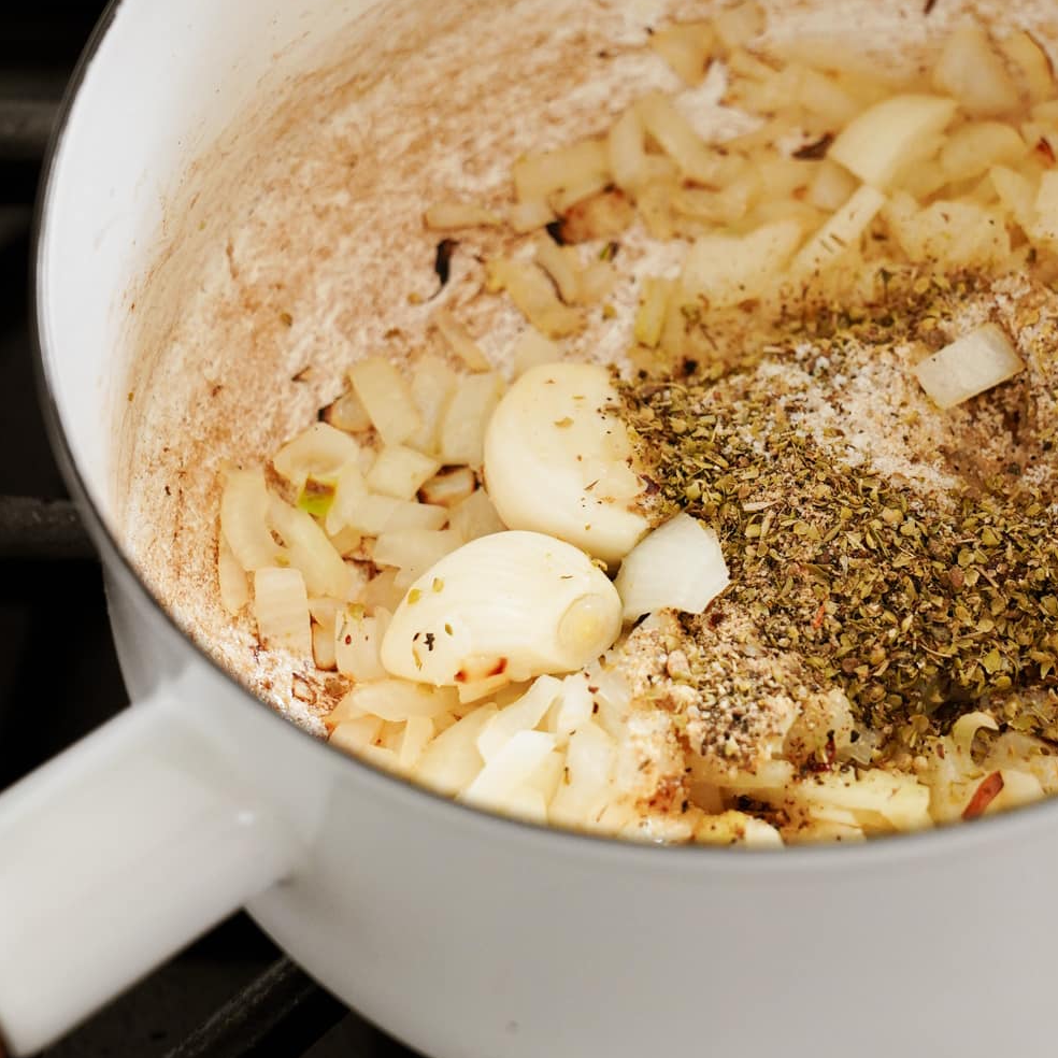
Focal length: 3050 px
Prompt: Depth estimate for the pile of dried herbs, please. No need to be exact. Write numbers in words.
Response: forty-one centimetres

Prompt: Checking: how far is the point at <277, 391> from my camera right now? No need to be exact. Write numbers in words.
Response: forty-three centimetres

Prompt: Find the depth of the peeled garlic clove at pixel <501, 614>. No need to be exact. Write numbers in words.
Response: forty centimetres

